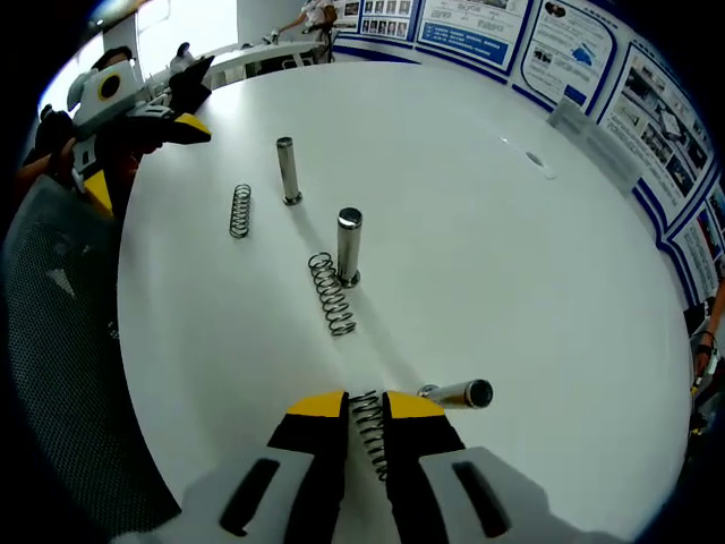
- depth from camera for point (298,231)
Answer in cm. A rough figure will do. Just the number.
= 17
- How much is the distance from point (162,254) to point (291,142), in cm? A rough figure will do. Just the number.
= 15
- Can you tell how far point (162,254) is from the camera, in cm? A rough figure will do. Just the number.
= 15
